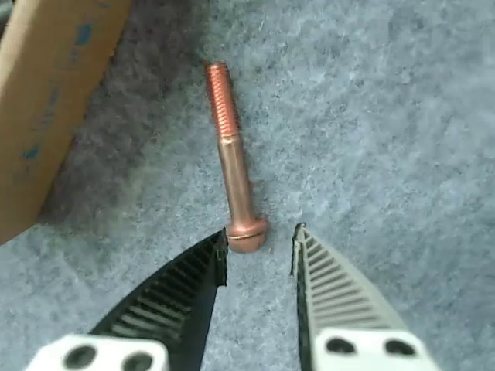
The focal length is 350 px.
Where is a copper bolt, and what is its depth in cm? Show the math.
Position in the image: (230, 158)
Edges: (224, 64), (249, 251)
Apparent size = sqrt((249 - 224)**2 + (251 - 64)**2) = 189 px
True size ~ 7.5 cm
Depth = focal length * true size / apparent size = 350 * 7.5 / 189 = 13.9 cm
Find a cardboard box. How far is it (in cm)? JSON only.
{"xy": [46, 108], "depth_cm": 11.6}
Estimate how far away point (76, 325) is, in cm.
17.7
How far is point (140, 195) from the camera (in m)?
0.15
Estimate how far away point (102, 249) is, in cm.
16.3
